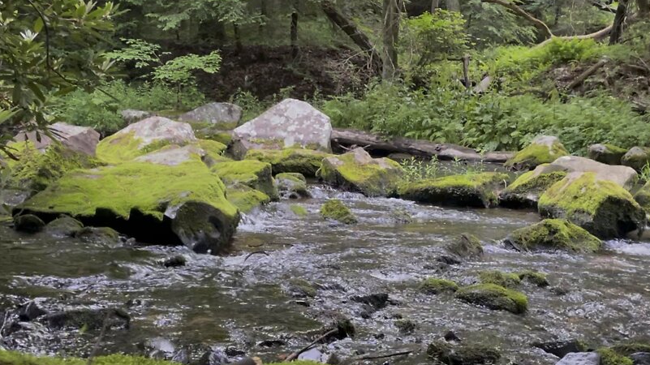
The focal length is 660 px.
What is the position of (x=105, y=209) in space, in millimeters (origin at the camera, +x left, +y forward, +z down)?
(2797, 8740, 360)

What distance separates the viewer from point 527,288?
6944mm

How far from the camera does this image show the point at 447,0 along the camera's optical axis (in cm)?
2314

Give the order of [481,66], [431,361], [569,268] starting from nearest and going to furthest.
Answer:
[431,361], [569,268], [481,66]

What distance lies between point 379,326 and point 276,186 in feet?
22.7

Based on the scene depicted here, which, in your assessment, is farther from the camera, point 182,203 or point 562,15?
point 562,15

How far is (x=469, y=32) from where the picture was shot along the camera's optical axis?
26.6 metres

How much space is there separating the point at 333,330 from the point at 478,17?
2261 cm

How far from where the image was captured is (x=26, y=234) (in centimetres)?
847

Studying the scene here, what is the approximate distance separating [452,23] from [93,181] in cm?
1336

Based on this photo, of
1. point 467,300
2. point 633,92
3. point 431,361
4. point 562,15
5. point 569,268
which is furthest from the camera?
point 562,15

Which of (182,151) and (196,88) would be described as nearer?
(182,151)

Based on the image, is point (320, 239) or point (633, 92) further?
point (633, 92)

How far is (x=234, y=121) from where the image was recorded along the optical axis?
19234 mm

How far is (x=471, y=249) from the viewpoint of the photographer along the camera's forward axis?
8374mm

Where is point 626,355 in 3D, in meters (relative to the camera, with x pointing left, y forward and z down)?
(-2.38, 4.98, 1.36)

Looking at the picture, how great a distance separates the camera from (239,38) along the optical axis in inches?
970

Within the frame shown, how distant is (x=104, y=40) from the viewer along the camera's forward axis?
446cm

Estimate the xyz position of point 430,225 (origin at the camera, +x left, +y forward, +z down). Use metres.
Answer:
(-1.64, 10.14, 0.67)

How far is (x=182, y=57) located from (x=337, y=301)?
17.8m

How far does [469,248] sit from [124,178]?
496 cm

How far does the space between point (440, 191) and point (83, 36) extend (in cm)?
879

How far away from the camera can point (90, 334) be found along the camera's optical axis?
205 inches
